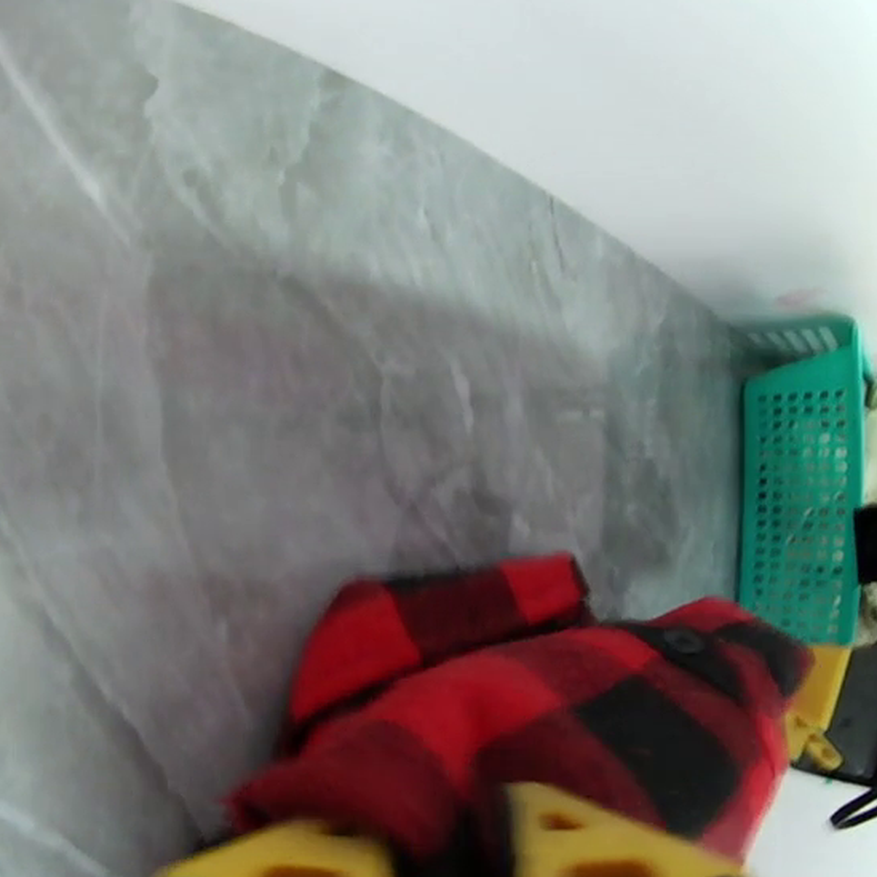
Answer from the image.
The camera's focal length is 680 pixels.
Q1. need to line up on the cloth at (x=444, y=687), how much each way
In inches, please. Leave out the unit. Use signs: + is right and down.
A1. (-0.2, -0.5)

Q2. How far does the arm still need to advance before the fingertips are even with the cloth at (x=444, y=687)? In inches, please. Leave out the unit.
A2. 0.6

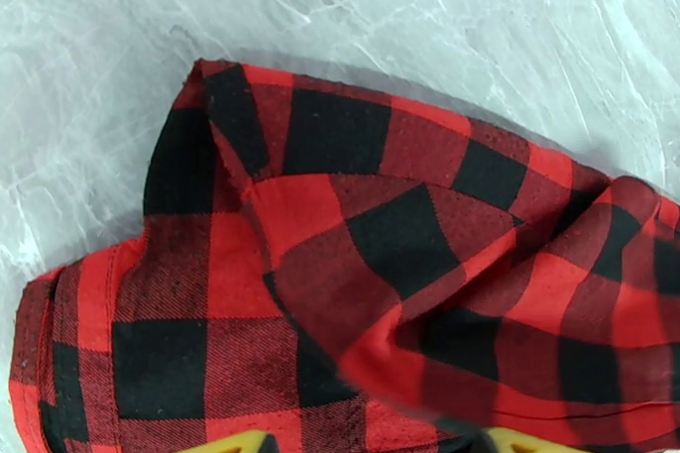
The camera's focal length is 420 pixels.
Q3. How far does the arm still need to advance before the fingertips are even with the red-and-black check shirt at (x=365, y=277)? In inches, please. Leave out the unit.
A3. 3.0

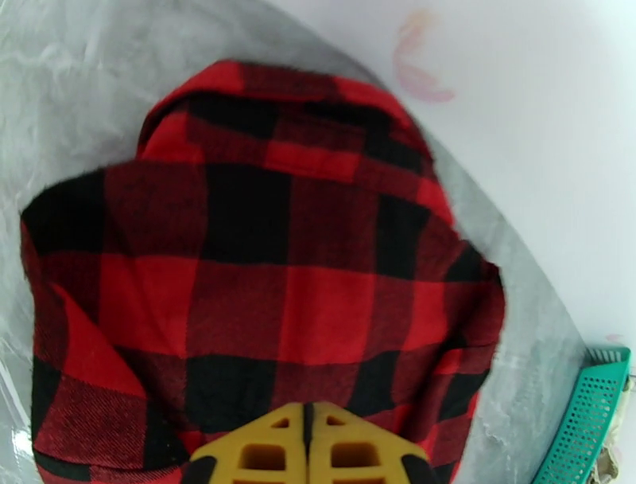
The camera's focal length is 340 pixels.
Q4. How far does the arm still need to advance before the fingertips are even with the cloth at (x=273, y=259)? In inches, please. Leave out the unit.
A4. 2.4

